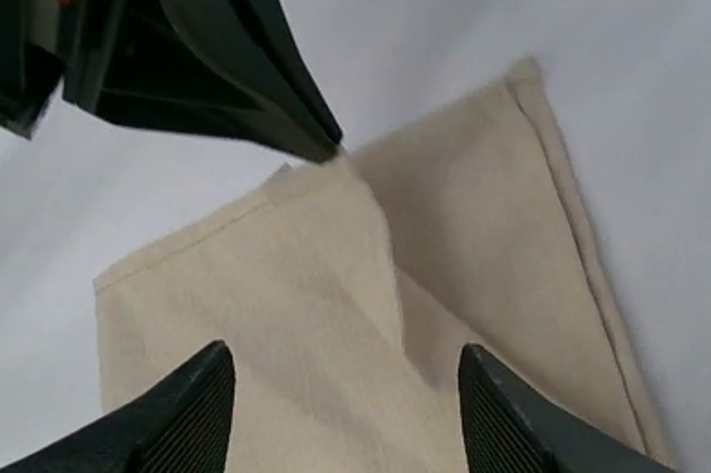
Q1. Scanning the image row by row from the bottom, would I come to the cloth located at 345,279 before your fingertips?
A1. Nope

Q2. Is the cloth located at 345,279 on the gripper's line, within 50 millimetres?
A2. Nope

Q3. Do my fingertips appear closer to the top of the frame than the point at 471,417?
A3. Yep

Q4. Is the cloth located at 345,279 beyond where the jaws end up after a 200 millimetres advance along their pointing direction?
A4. Nope

